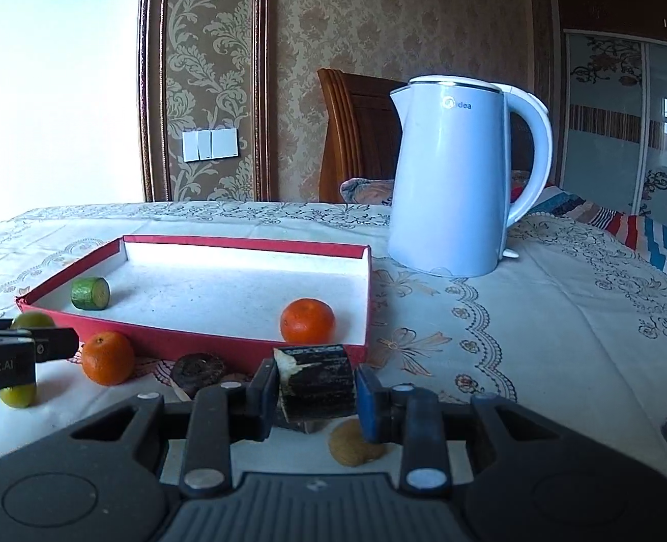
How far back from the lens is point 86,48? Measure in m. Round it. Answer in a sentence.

Looking through the camera, point 86,48 is about 0.76m away.

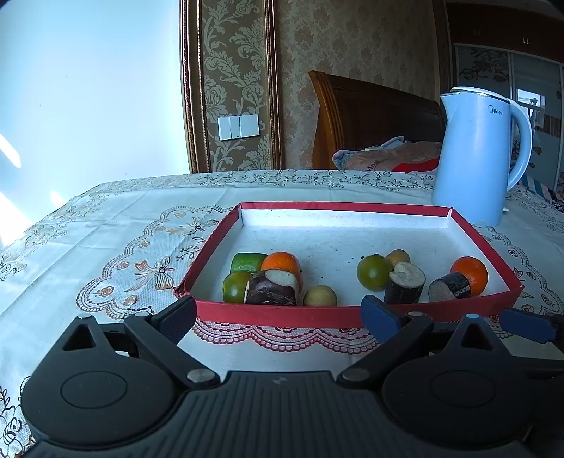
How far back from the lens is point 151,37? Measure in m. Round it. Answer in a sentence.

Looking through the camera, point 151,37 is about 0.65m away.

